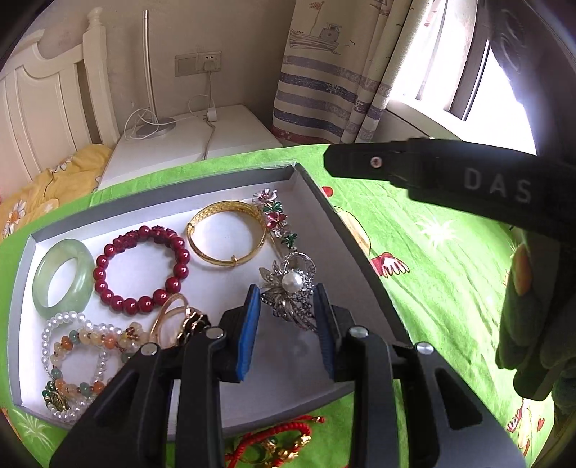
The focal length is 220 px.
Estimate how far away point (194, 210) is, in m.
0.179
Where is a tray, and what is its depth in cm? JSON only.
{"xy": [287, 382], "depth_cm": 10.8}
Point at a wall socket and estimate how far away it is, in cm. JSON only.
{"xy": [187, 64], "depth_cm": 56.8}
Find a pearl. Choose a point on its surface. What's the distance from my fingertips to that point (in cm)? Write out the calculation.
Where the fingertips would meet: pixel (286, 295), depth: about 13.1 cm
Pearl: pixel (292, 282), depth: about 12.2 cm
Forward = object depth - fingertip depth = 12.2 - 13.1 = -0.9 cm
Right of the fingertips: about 0.3 cm
Down from the fingertips: about -1.0 cm
Total distance = sqrt(forward^2 + right^2 + down^2) = sqrt((-0.9)^2 + 0.3^2 + (-1.0)^2) = 1.4 cm
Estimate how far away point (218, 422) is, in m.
0.043
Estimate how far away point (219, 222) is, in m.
0.176
